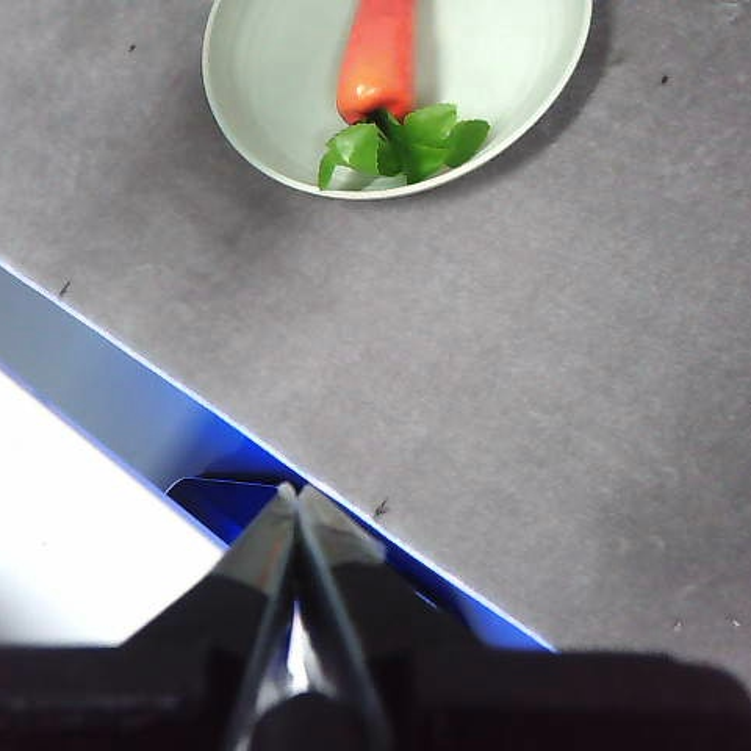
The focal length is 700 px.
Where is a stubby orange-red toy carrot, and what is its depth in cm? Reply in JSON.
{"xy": [377, 63], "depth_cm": 34.1}
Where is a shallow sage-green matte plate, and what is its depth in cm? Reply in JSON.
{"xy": [499, 58], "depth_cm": 36.4}
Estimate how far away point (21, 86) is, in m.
0.449
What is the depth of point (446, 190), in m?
0.358
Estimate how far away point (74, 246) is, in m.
0.407
